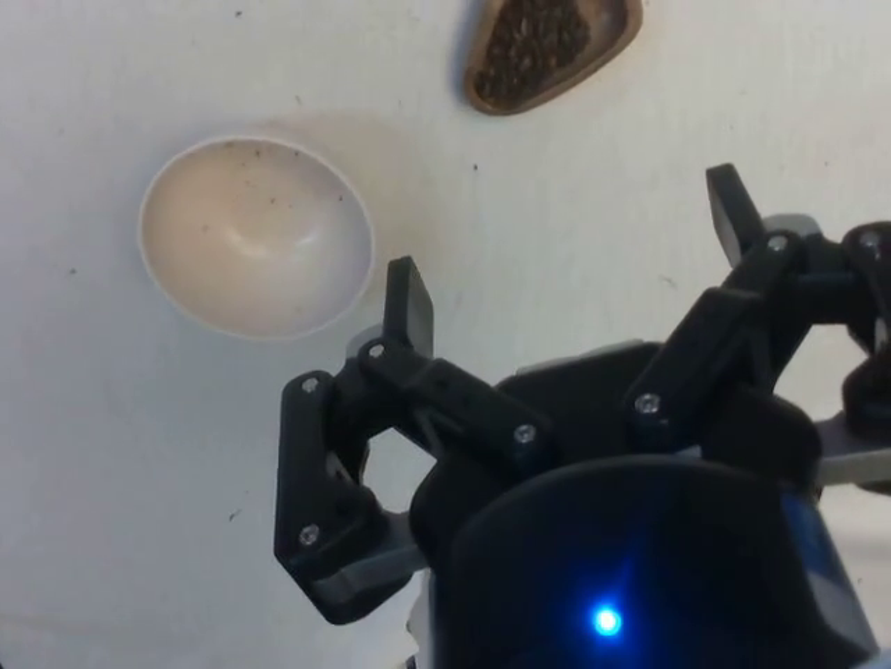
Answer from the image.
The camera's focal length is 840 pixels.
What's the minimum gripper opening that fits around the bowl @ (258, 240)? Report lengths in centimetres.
11.7 cm
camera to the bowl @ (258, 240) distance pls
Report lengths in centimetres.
48.6 cm
